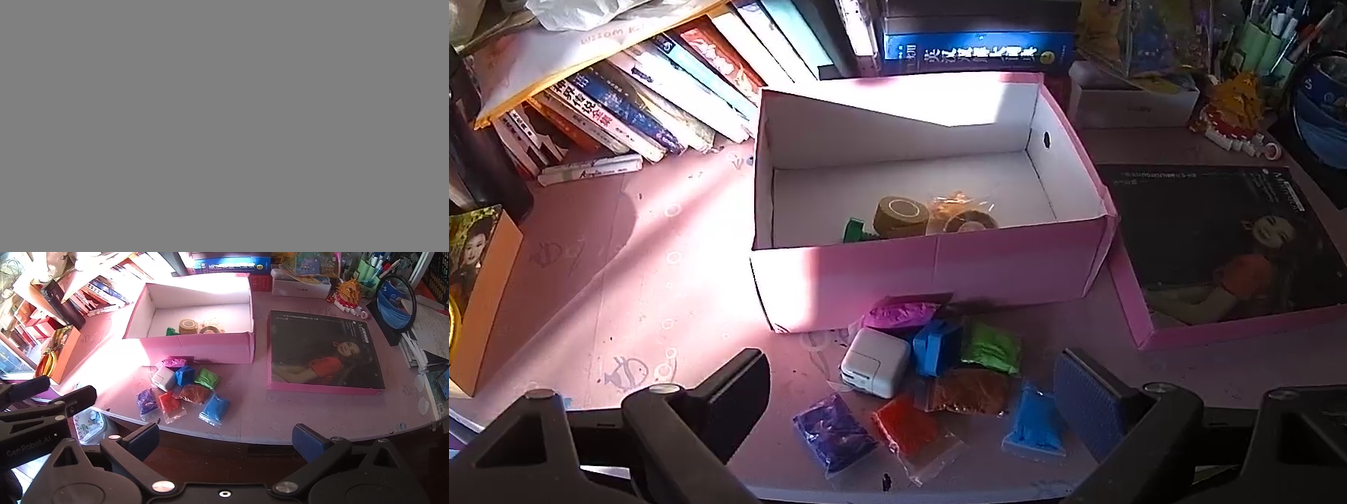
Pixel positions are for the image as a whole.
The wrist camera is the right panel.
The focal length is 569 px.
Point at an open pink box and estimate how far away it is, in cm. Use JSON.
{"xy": [931, 278], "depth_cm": 43.6}
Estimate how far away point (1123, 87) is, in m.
0.630
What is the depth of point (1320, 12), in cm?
65.5
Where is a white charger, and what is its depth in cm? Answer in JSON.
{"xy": [873, 363], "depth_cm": 42.0}
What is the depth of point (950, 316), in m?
0.482
